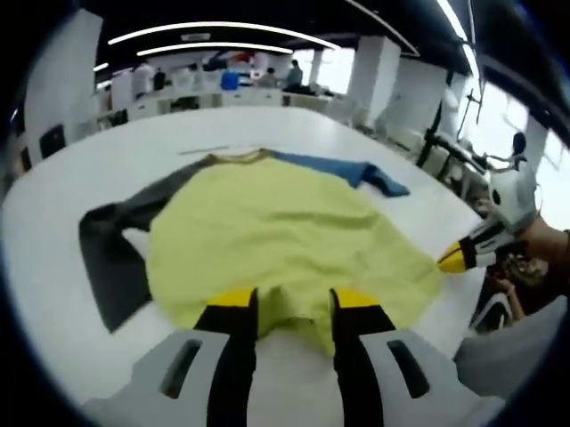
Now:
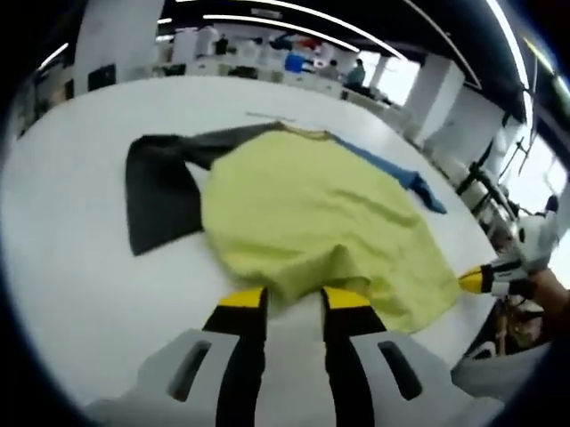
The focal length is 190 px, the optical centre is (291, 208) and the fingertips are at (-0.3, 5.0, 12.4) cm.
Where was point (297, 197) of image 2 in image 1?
[236, 235]
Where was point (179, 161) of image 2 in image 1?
[117, 233]
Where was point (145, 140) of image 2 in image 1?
[88, 217]
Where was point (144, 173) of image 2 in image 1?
[95, 251]
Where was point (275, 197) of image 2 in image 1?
[213, 243]
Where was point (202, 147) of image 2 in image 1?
[138, 208]
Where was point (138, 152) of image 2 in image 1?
[85, 230]
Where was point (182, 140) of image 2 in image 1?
[119, 208]
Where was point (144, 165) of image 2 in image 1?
[92, 242]
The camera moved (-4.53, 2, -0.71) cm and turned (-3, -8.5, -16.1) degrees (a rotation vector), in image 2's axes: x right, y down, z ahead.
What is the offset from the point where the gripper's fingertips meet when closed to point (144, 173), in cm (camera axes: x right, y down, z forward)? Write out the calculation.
In image 1: (95, 251)
Lens distortion: too large to triangulate
Depth ≈ 16.8 cm
Right of the camera ≈ -17.1 cm
Down from the camera ≈ -4.1 cm
From the fingertips = (right, down, depth) − fingertips = (-17.1, -4.1, 16.8) − (-0.3, 5.0, 12.4) = (-16.8, -9.1, 4.4) cm
Would the fingertips close on that exact spot? no
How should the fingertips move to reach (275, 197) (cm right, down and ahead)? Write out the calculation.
In image 1: (213, 243)
Lens distortion: too large to triangulate
Depth ≈ 21.4 cm
Right of the camera ≈ -1.8 cm
Down from the camera ≈ -1.4 cm
From the fingertips = (right, down, depth) − fingertips = (-1.8, -1.4, 21.4) − (-0.3, 5.0, 12.4) = (-1.5, -6.4, 9.0) cm
Would the fingertips close on that exact spot? no
